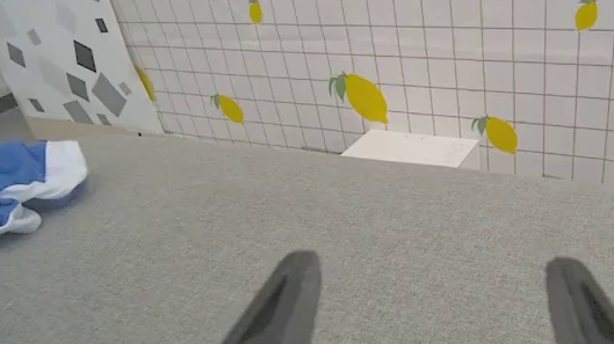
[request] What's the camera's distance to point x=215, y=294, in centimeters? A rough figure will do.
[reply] 34
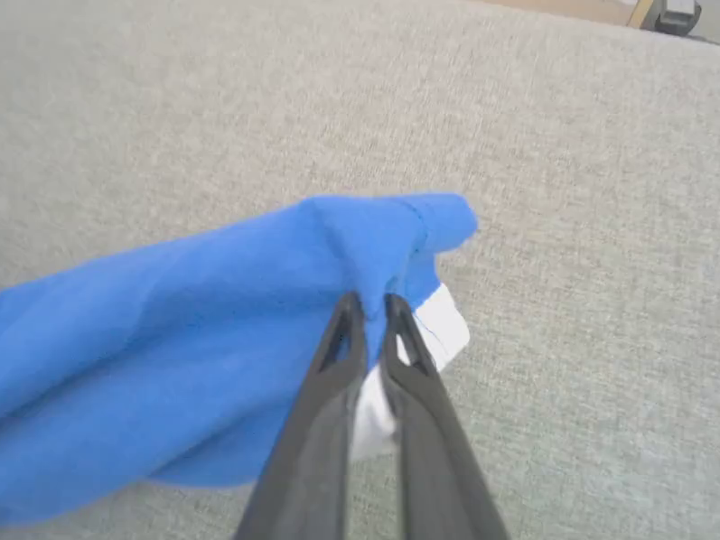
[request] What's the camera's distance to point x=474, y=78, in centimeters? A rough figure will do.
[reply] 22
